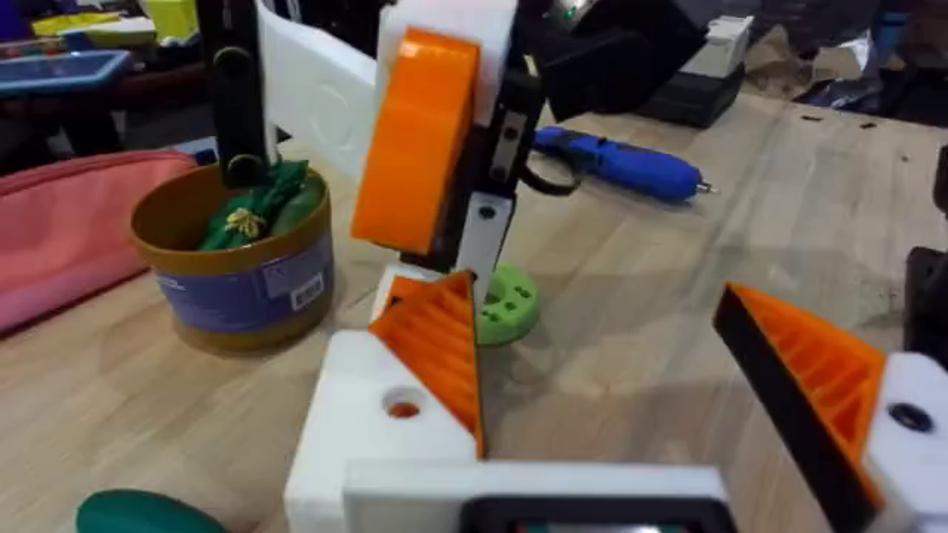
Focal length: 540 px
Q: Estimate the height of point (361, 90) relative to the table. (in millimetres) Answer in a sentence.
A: Point (361, 90) is 210mm above the table.
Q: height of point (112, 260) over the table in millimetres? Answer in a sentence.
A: Point (112, 260) is 23mm above the table.
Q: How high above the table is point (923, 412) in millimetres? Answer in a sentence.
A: Measured up from the table, point (923, 412) is at 217mm.
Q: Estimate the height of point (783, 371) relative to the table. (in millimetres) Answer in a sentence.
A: Measured up from the table, point (783, 371) is at 208mm.
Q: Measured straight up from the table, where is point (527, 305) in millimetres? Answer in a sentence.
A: Measured up from the table, point (527, 305) is at 21mm.
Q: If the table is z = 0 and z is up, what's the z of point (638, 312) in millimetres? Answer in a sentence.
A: Point (638, 312) is 0mm above the table.
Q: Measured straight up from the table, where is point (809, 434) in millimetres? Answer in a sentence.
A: Relative to the table, the height of point (809, 434) is 205mm.
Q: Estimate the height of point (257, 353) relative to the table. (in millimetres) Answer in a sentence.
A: Measured up from the table, point (257, 353) is at 0mm.
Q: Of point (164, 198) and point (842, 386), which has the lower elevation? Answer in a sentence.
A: The one that's lower is point (164, 198).
